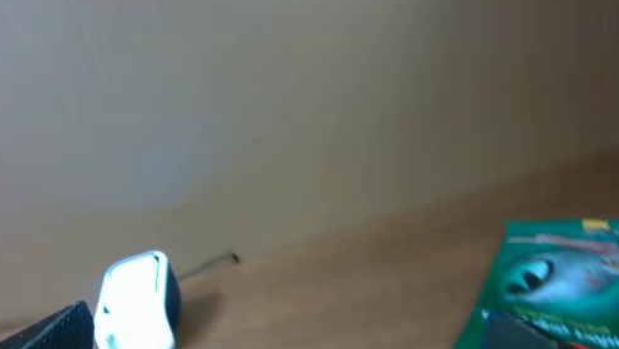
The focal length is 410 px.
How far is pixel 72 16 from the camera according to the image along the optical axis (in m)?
0.523

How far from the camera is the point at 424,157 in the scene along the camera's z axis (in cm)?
62.3

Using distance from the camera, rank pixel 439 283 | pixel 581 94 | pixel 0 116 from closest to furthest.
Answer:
pixel 439 283 < pixel 0 116 < pixel 581 94

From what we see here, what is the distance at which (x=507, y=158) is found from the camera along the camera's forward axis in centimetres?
63.4

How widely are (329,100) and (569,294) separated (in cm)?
36.6

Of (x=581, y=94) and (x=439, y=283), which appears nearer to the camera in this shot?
(x=439, y=283)

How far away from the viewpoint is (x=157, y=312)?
1.519 ft

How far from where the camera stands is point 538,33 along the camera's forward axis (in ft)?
1.906

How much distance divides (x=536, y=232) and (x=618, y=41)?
339 mm

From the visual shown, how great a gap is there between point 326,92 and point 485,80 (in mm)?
229

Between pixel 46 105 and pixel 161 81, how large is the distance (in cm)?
17.0

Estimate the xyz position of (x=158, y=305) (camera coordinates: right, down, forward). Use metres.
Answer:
(-0.179, 0.156, 0.467)

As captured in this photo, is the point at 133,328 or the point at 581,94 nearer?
the point at 133,328

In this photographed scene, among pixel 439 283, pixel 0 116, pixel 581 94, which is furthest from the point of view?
pixel 581 94

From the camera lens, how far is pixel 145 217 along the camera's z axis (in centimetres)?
61.8

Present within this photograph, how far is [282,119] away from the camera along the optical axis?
0.588m

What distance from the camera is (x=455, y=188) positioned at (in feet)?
2.108

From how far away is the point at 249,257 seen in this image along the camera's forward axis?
65.1 centimetres

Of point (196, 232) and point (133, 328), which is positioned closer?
point (133, 328)

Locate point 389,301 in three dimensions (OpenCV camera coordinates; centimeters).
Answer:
(8.7, 14.0, 45.1)

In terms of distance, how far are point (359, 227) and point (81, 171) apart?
43.3 centimetres

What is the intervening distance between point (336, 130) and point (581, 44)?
0.365m

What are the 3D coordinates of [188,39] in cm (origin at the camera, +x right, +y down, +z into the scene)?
(-16.5, -18.5, 54.3)
